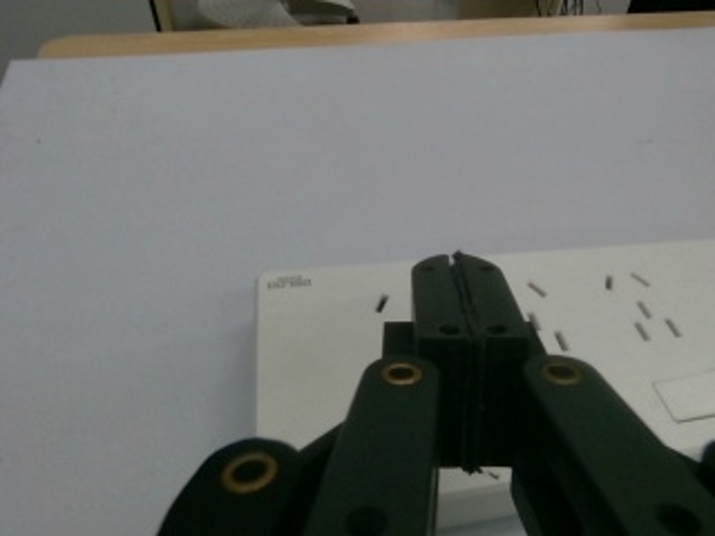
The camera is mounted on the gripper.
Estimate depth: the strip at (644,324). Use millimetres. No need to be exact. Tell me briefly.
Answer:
164 mm or so.
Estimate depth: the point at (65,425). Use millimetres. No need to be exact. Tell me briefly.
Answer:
161 mm or so.
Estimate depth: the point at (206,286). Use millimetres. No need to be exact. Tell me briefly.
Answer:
204 mm or so.
